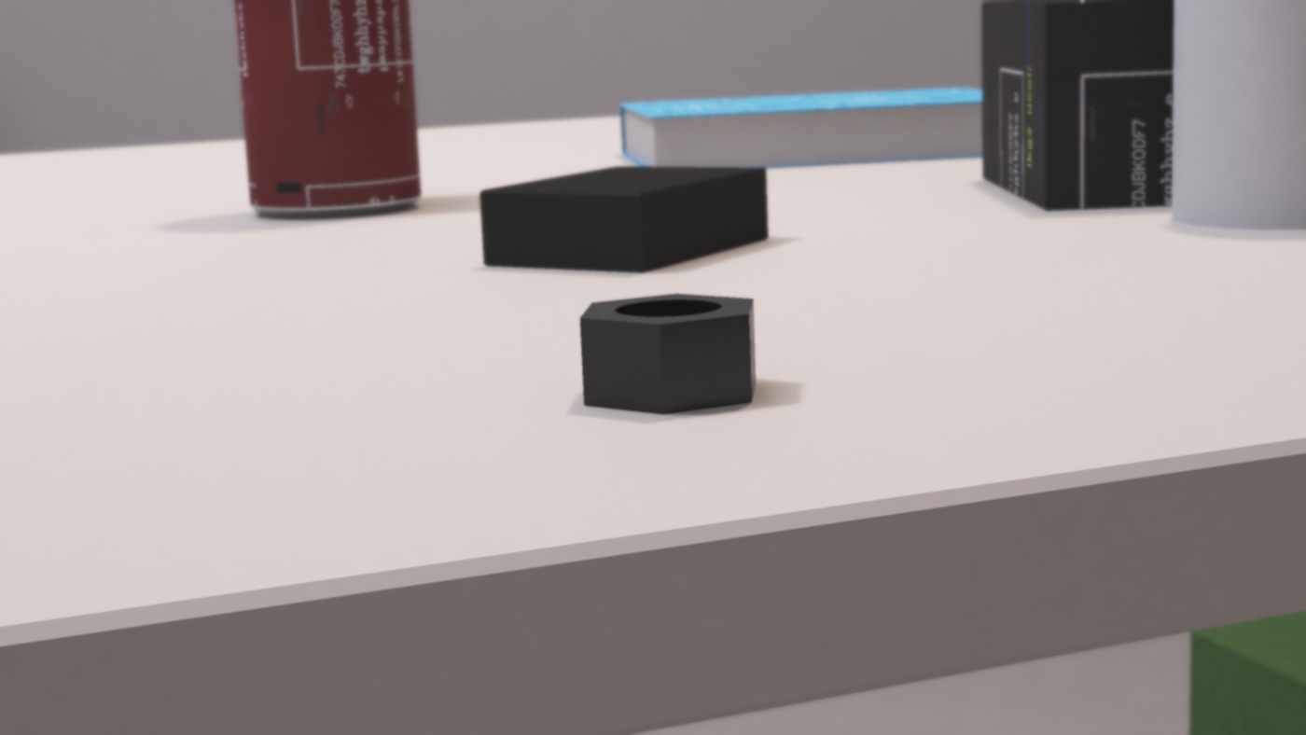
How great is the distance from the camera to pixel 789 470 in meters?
0.306

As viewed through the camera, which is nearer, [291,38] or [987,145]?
[291,38]

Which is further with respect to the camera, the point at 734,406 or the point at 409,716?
the point at 734,406

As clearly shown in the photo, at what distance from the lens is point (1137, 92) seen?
63.6 centimetres

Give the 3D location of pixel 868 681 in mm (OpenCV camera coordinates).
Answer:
(33, 48, 288)

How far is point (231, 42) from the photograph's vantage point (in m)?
3.626

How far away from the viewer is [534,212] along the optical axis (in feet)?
1.804

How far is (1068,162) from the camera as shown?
64.0 cm

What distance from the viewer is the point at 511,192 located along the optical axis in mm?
553

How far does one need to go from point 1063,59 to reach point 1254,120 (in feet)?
0.270

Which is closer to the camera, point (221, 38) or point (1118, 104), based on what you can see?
point (1118, 104)

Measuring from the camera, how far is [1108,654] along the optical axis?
8.544 ft

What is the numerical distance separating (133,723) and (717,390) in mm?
139

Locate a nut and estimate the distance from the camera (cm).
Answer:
(668, 353), 34.9 cm

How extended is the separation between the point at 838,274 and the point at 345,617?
28.3cm

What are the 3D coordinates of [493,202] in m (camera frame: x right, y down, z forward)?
(-0.047, -0.048, 0.557)

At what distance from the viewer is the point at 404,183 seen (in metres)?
0.722

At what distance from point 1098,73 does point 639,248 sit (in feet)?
0.638
